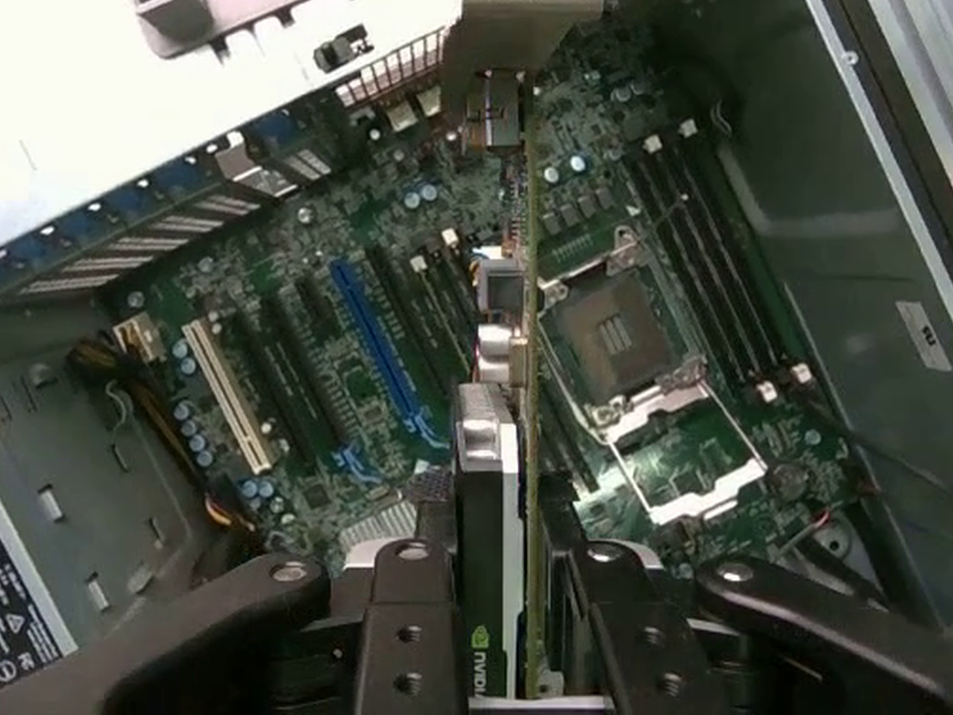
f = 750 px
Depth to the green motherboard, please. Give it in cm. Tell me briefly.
Looks like 39.7 cm.
